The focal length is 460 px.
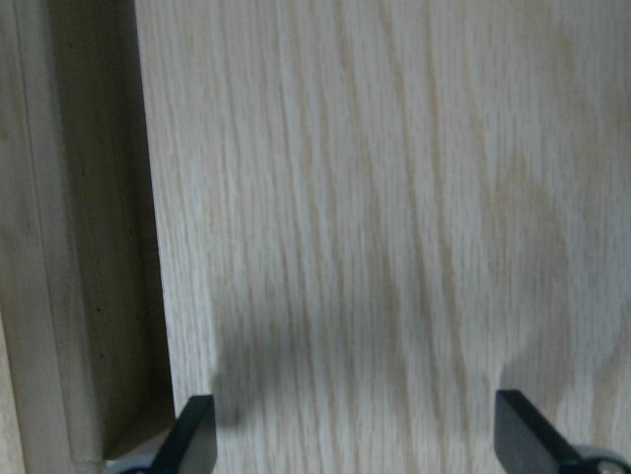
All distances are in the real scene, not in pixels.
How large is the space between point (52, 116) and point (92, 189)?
29 millimetres

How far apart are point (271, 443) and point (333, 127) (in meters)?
0.11

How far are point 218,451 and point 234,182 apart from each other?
3.71 inches

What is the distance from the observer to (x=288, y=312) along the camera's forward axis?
156mm

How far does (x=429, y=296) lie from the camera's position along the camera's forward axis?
0.501ft

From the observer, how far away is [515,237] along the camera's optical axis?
14.9cm

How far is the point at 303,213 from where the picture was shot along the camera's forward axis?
0.15 meters

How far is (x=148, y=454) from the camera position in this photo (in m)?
0.16

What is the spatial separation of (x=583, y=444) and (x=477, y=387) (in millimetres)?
41

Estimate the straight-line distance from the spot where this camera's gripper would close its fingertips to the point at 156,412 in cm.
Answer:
8.5

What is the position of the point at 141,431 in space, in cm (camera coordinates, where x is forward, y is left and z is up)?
(18.1, 6.9, -7.6)

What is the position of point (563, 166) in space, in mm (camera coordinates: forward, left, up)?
(146, -79, 23)

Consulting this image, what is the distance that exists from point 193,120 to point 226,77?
0.058 feet

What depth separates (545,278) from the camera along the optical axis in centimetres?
15.0

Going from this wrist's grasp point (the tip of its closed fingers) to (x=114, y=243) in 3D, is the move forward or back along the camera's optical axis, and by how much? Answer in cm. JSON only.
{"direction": "forward", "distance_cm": 2.2}

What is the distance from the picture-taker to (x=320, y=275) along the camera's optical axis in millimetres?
155

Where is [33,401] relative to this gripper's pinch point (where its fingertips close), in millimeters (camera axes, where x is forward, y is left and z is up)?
(6, 116, -2)

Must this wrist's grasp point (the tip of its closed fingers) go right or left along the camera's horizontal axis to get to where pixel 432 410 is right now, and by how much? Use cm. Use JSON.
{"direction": "right", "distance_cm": 2.7}

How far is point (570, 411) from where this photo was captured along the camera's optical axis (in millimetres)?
154

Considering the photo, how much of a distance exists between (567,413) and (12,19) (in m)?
0.23

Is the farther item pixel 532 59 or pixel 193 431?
pixel 532 59

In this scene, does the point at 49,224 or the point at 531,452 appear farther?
the point at 49,224

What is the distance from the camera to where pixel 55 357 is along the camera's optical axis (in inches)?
6.49

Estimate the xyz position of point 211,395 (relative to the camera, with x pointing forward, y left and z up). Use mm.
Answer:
(145, 33, -49)
